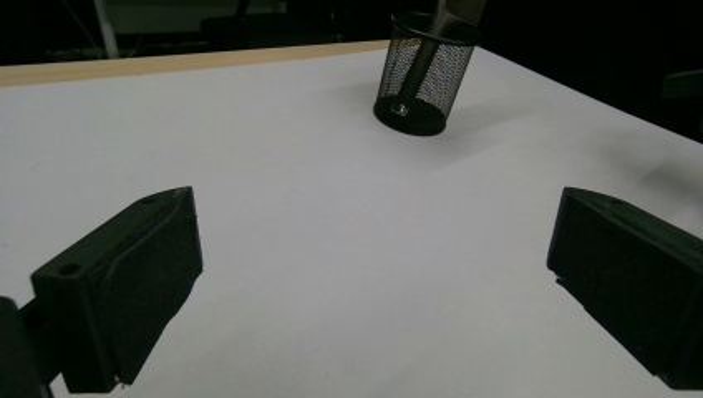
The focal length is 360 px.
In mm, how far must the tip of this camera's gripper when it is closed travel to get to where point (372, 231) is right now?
147

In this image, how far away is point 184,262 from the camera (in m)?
0.086

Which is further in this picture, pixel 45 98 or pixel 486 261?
pixel 45 98

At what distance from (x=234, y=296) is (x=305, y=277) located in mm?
42

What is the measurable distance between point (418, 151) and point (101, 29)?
1.525 metres

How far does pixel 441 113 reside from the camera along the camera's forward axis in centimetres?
36.6

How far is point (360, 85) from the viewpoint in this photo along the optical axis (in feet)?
1.470

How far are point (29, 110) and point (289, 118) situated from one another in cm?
21.4

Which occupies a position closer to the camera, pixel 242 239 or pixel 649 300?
pixel 649 300

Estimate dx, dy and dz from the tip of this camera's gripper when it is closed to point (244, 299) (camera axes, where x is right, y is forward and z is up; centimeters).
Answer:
(-6.9, 8.8, -5.3)

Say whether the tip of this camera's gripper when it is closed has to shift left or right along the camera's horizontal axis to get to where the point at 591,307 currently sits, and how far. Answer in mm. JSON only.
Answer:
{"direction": "right", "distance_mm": 45}

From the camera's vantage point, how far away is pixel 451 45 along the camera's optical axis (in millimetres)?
313

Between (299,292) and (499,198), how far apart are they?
0.202 m

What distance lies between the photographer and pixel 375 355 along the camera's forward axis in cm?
18.8

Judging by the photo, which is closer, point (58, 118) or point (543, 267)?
point (543, 267)

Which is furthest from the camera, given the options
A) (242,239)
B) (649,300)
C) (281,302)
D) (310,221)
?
(310,221)

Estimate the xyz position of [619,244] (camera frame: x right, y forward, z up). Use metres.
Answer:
(0.056, 0.074, -0.009)

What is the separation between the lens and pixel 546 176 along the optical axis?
1.178 feet

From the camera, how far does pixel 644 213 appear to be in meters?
0.080

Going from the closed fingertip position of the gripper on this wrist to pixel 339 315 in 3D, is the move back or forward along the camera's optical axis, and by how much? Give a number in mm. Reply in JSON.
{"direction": "forward", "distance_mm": 90}

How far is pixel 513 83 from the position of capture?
0.558 metres

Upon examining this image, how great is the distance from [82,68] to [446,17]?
1.323 ft

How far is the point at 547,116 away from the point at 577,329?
338 mm

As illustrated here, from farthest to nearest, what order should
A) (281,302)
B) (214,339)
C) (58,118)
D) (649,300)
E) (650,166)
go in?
(650,166) → (58,118) → (281,302) → (214,339) → (649,300)

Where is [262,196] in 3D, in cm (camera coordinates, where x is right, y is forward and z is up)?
(-6.6, 26.6, 0.2)

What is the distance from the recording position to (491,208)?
304 millimetres

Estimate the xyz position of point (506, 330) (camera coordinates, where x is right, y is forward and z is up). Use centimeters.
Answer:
(9.2, 21.4, -7.8)
